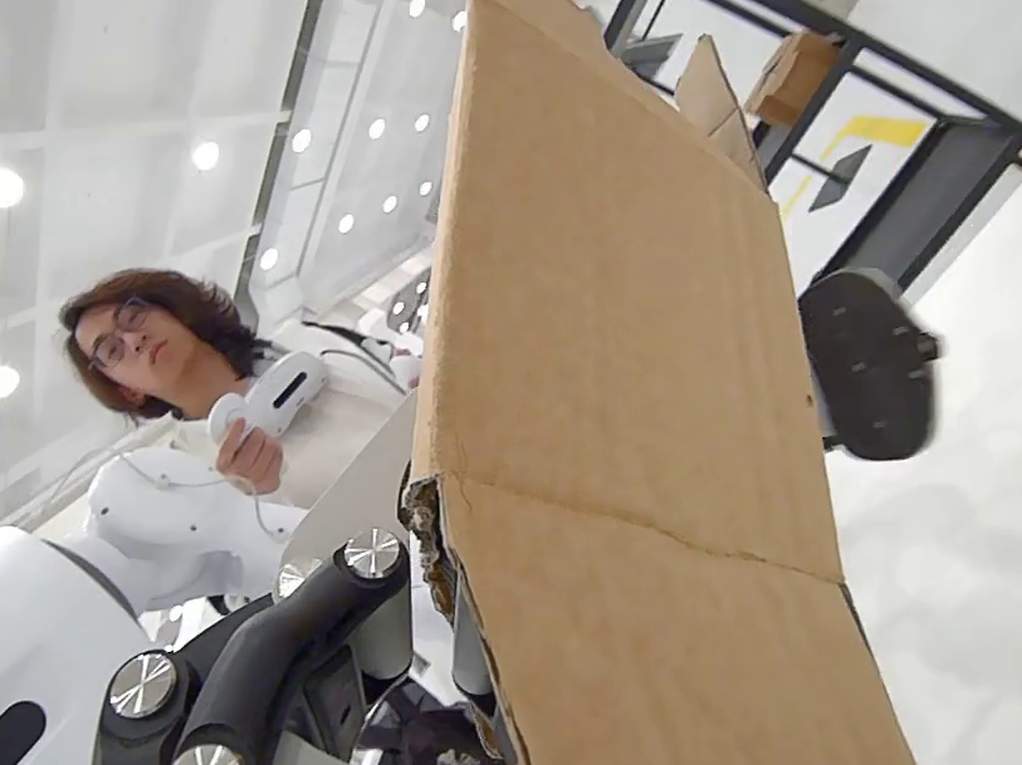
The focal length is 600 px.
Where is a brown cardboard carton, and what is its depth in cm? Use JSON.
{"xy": [806, 58], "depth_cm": 106.1}
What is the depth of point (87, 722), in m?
0.327
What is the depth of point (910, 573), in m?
0.334
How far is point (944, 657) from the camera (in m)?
0.285
